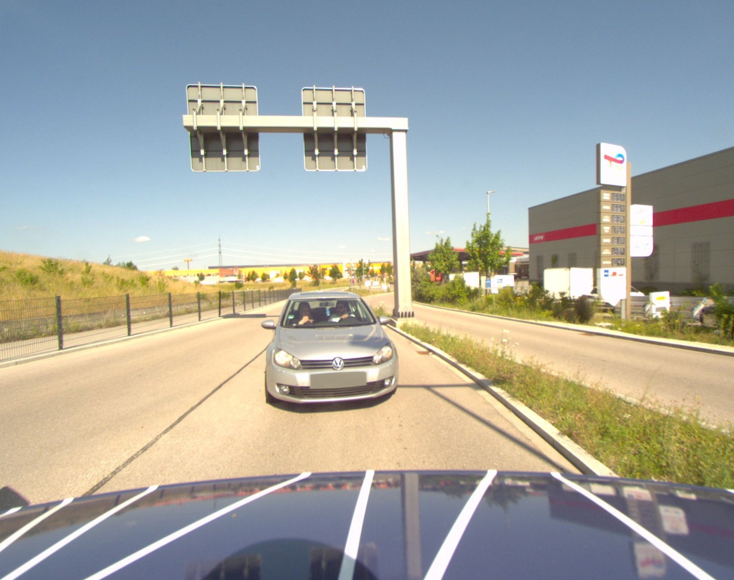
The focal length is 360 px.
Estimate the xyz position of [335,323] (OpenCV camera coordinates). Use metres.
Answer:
(-0.55, 0.59, 6.27)

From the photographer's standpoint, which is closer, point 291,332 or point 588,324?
point 291,332

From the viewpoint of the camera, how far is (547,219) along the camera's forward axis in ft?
124

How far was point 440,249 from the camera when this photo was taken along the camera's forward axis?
28935 millimetres

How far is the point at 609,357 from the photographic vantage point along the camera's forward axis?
25.7 ft

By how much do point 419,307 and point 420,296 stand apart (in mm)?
7603

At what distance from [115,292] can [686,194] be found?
41.0 m

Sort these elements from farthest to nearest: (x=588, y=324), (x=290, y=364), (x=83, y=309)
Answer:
(x=83, y=309) → (x=588, y=324) → (x=290, y=364)

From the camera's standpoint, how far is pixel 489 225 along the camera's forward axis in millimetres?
21212

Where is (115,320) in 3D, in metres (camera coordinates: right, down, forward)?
(-12.13, 1.47, 17.53)

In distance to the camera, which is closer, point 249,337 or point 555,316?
point 249,337

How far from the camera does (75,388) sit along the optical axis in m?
6.27

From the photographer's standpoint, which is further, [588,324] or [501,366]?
[588,324]

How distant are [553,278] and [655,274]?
37.0ft

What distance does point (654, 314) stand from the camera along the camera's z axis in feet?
40.2

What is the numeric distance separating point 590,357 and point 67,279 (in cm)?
3082

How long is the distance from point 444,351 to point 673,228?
2626cm

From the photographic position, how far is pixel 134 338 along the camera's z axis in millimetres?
11780

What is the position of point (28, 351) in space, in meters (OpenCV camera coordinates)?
(-9.94, 1.80, 10.69)

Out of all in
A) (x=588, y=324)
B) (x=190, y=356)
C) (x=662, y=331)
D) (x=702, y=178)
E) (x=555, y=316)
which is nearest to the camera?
(x=190, y=356)

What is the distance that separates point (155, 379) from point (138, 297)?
26.2 m

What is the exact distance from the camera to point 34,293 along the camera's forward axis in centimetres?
2095

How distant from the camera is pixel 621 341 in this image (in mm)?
9475
